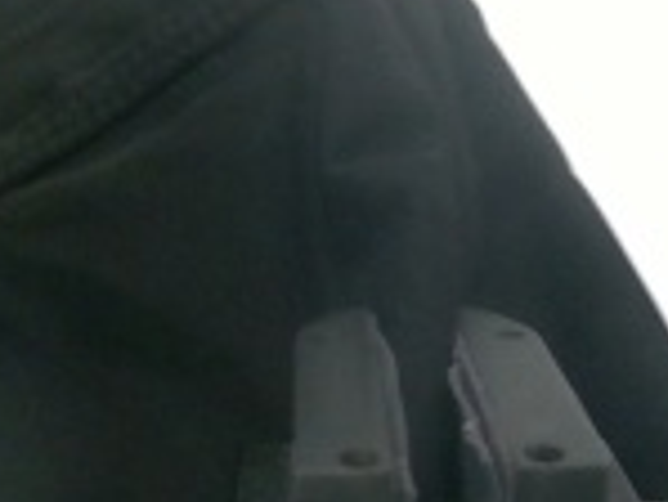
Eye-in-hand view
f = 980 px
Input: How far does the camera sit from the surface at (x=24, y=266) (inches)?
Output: Somewhere near 5.6 inches.
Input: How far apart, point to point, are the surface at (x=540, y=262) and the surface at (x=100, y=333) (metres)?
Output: They're about 0.062 metres apart.
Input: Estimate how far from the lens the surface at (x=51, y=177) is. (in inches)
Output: It's about 6.0 inches away.
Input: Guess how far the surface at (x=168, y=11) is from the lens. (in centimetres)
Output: Close to 16.3 centimetres.
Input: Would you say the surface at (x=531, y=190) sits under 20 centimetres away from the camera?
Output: Yes.
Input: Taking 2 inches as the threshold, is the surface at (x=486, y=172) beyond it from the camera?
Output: Yes.
